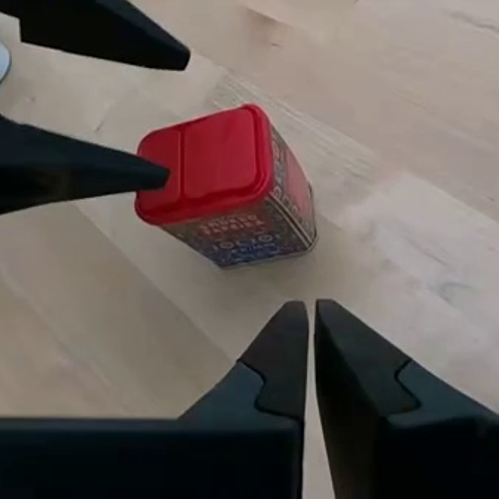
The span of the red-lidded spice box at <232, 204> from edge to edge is 8.4 cm.
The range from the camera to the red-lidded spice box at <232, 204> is 19.9 cm.
